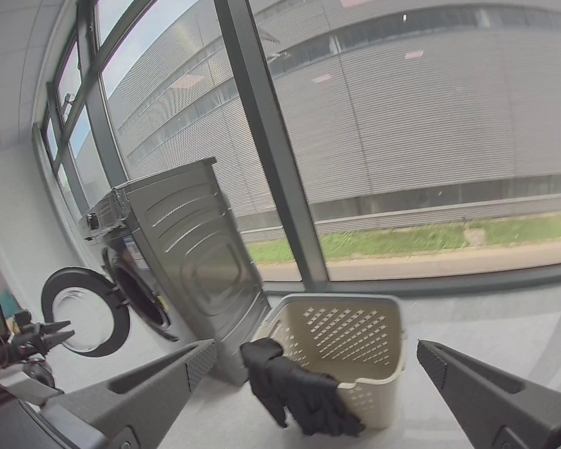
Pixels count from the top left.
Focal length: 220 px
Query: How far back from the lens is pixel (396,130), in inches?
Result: Roughly 27.4 inches from the viewpoint.
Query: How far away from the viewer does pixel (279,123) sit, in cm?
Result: It's 86.3 centimetres away.
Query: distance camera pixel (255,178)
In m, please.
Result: About 1.054 metres.
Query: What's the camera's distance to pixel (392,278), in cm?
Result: Around 96.8 centimetres.
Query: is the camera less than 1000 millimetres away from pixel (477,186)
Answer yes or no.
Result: yes
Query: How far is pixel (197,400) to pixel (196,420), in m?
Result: About 0.101 metres.
